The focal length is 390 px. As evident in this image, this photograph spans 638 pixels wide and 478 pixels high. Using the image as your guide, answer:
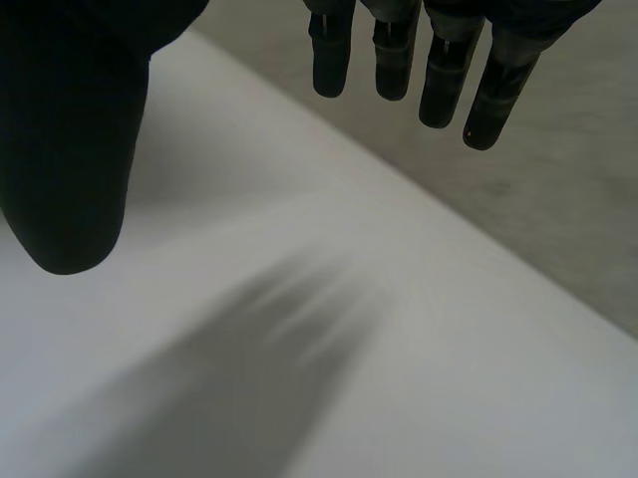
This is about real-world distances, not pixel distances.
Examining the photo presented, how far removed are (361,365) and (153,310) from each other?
0.676ft

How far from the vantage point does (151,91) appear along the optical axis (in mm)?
568

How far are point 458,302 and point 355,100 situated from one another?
0.385 m

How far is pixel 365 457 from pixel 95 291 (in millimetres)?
275

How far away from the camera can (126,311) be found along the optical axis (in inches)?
13.32

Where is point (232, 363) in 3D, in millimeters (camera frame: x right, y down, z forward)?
(-73, 113, 346)

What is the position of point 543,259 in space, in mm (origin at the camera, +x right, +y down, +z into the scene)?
(352, 37, 601)

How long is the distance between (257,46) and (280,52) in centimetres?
5.3

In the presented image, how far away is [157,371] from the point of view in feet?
1.039

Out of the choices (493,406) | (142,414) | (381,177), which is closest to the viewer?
(142,414)

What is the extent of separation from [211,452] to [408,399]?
195 millimetres

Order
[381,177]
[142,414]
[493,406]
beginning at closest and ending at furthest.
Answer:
1. [142,414]
2. [493,406]
3. [381,177]

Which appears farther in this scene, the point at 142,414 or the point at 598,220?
the point at 598,220

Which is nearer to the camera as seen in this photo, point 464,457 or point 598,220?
point 464,457

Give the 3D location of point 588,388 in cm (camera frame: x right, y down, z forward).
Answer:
(33.9, 19.0, 48.3)

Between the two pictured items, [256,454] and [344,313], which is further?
[344,313]

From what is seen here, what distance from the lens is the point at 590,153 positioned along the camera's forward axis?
1.756 ft

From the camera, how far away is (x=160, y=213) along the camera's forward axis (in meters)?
0.420

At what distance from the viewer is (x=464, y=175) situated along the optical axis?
2.055 feet

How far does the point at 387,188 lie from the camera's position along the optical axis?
0.623m

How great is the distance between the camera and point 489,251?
0.603m

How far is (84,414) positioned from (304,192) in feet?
1.160

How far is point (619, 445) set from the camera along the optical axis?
1.464 feet
